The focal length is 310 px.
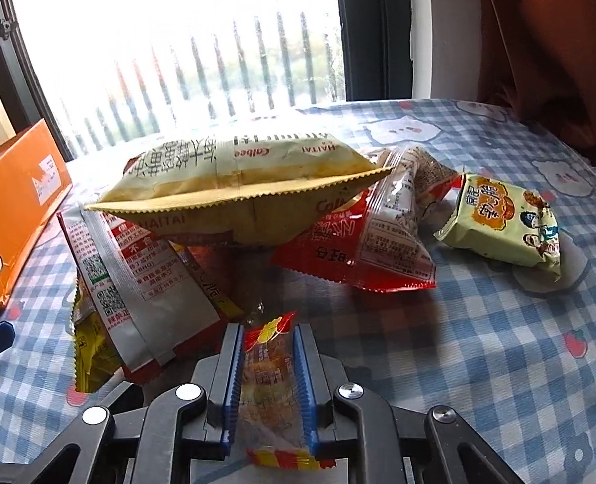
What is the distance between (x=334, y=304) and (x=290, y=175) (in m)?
0.08

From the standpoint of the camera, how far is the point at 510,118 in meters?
0.38

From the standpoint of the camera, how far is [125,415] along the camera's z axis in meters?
0.06

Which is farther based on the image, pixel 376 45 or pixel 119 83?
pixel 119 83

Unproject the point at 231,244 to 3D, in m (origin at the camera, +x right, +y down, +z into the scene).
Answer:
(-0.039, 0.002, 0.176)

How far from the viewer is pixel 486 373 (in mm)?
139

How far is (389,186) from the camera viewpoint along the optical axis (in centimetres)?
20.0

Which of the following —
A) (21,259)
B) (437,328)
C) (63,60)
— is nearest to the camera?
(437,328)

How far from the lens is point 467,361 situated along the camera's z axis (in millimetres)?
146

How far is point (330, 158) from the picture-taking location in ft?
0.52

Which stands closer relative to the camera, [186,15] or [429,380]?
[429,380]

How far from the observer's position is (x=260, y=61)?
0.56 meters

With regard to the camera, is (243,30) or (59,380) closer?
(59,380)

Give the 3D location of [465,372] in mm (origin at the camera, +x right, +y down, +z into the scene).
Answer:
(97, 71, 142)

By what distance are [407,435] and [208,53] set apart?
67.8cm

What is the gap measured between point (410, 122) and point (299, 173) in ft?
0.97

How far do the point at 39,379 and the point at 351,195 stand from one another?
253 mm

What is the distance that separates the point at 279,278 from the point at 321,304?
0.04 m

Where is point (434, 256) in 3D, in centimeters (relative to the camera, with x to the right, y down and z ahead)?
(9.9, 1.0, 20.6)

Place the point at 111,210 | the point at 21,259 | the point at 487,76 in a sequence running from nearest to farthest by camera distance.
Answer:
1. the point at 111,210
2. the point at 21,259
3. the point at 487,76

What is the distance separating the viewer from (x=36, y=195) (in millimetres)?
272

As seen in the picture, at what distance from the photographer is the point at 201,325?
140 millimetres

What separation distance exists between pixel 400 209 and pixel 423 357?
9.1 cm
